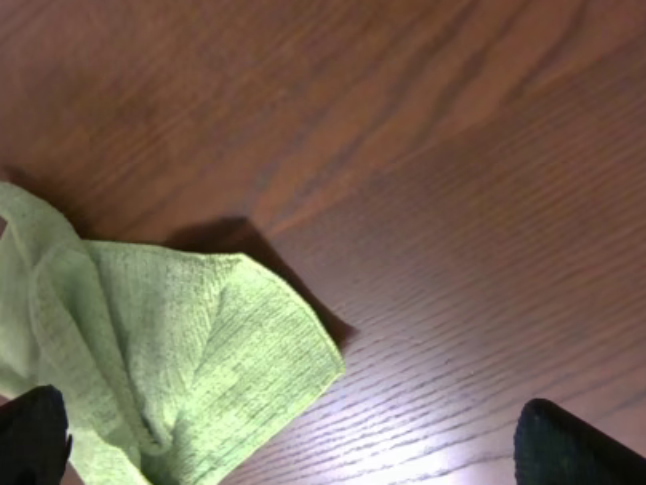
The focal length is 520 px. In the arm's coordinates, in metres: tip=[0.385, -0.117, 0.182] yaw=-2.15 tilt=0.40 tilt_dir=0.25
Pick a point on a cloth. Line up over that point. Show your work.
Cloth: pixel (178, 343)
Spot straight below the gripper: (399, 254)
Offset right in the picture ≈ -0.120 m
Offset up in the picture ≈ -0.056 m
Picture right, in the arm's axes = (cos(yaw), sin(yaw)) = (cos(-2.15), sin(-2.15)) = (-0.547, -0.837)
Picture up, in the arm's axes = (-sin(yaw), cos(yaw)) = (0.837, -0.547)
Move = offset right · picture right + offset up · picture up = -0.120 · (-0.547, -0.837) + (-0.056) · (0.837, -0.547) = (0.019, 0.131) m
New position = tip + move = (0.385, -0.117) + (0.019, 0.131) = (0.404, 0.014) m
Distance to move = √(0.019² + 0.131²) = 0.132 m
Lined up already (within 0.02 m)? 0.132 ≥ 0.02, so no
